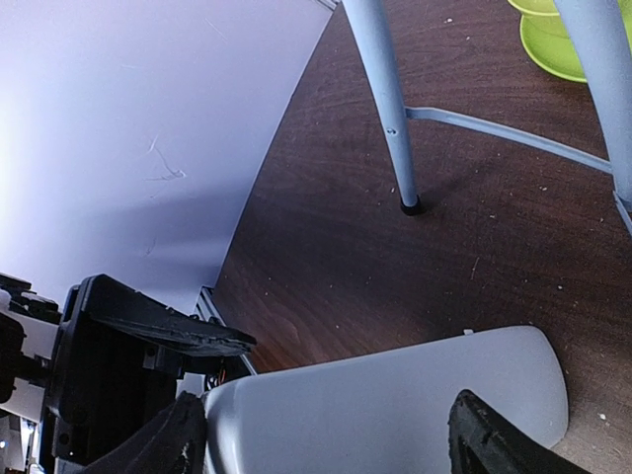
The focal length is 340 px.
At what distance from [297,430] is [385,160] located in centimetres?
32.1

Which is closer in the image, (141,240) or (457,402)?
(457,402)

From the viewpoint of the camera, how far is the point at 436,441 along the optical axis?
99mm

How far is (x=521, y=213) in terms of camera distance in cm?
22.4

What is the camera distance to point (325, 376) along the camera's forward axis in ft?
0.340

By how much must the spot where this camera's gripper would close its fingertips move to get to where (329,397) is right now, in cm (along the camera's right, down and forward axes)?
(0.1, -0.3, 0.7)

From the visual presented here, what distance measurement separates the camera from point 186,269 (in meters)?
0.662

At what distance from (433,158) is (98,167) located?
0.568 metres

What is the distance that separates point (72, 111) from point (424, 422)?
67.8 centimetres

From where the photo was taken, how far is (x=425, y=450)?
0.095m

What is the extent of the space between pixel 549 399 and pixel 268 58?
2.356ft

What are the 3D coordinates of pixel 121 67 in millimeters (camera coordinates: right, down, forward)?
(-371, -311, 496)

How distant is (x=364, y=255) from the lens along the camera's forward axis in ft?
1.144

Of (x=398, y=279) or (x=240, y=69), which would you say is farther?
(x=240, y=69)

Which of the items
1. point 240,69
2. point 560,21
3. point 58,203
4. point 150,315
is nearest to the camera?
point 150,315

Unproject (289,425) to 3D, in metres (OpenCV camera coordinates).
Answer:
(-0.009, 0.056, 0.088)

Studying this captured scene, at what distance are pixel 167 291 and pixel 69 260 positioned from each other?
0.221 m

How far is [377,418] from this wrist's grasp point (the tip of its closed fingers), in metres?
0.020

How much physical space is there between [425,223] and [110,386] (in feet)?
0.892

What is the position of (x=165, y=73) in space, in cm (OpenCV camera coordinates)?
(-29.7, -30.7, 54.2)

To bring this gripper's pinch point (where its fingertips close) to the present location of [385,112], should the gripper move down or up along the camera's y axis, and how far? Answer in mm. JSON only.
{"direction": "up", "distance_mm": 113}

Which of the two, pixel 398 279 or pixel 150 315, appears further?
pixel 398 279

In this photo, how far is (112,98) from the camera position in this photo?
1.648ft

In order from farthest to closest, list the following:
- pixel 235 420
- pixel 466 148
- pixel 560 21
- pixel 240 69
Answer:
pixel 240 69 > pixel 466 148 > pixel 560 21 > pixel 235 420

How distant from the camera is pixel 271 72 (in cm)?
64.7

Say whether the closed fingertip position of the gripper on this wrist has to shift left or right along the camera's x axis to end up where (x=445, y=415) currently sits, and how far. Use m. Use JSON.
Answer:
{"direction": "right", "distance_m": 0.045}

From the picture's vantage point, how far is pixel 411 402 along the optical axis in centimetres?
10.8
